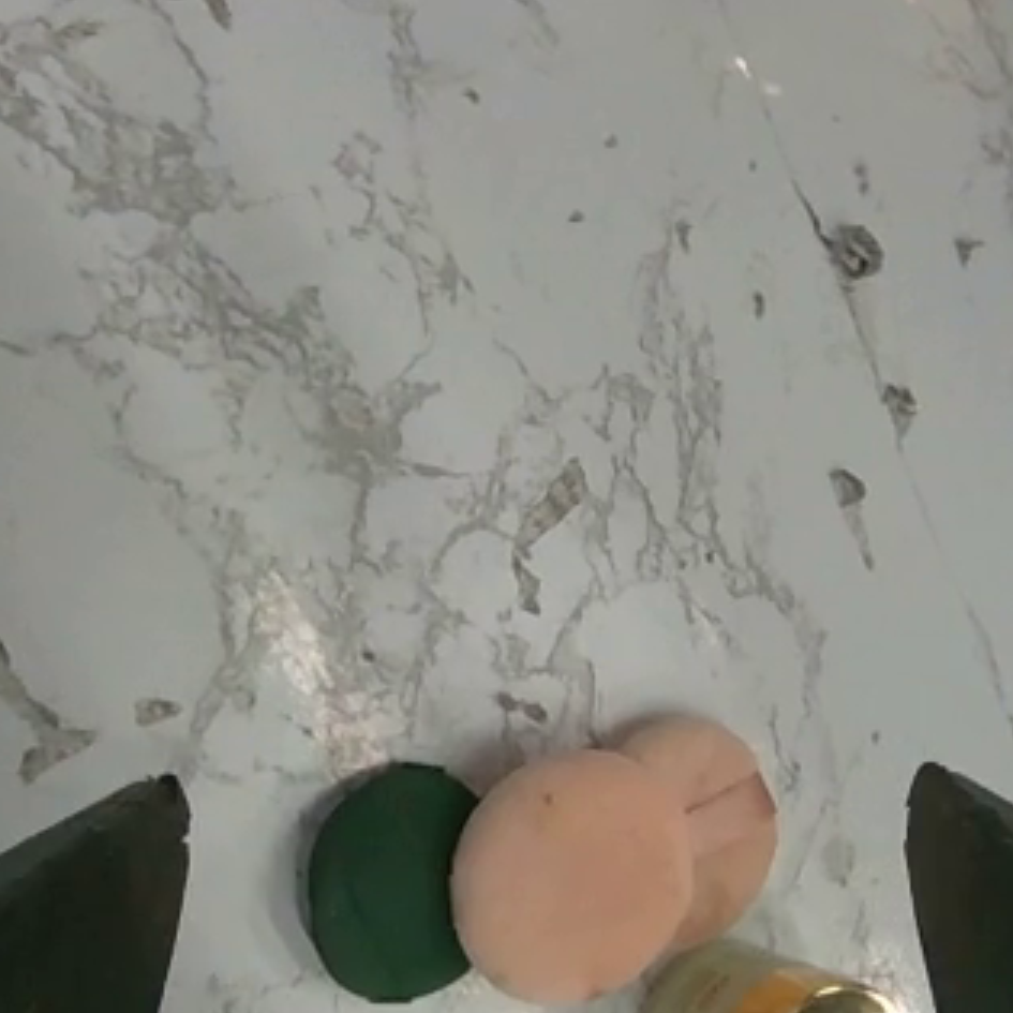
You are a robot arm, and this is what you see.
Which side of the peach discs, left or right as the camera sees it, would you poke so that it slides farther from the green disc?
left
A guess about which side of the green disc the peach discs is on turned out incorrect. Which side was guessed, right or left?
left
